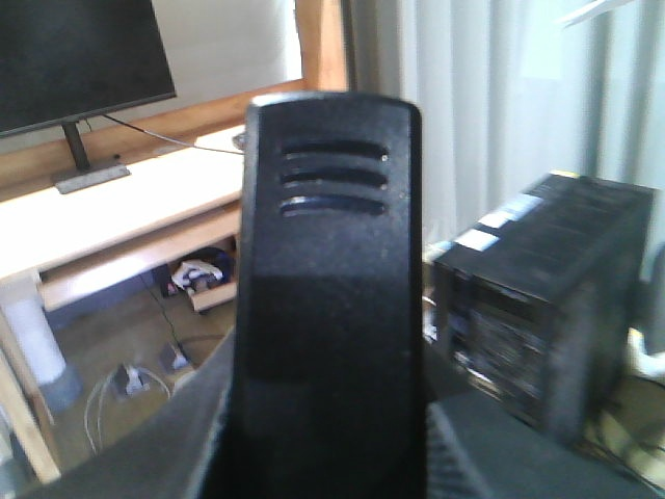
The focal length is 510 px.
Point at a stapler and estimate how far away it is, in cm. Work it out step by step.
Position in the image: (327, 291)
Edges: (237, 295), (420, 295)
Apparent span = 420 - 237 = 183 px
True span ≈ 3.5 cm
Depth = focal length × true span / apparent span = 510 × 3.5 / 183 = 9.8 cm
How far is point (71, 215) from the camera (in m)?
1.08
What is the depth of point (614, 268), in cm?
110.0
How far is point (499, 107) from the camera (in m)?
1.60
